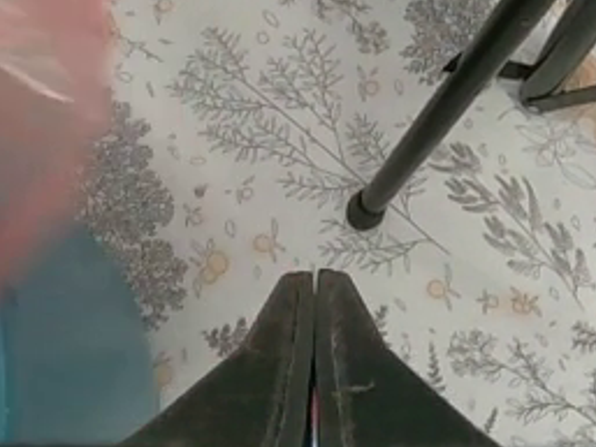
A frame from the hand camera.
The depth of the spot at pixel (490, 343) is 0.442 metres.
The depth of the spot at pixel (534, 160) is 0.454 metres.
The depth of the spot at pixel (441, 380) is 0.441 metres.
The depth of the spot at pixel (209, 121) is 0.466 metres.
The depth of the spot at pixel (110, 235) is 0.460 metres.
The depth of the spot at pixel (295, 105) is 0.465 metres.
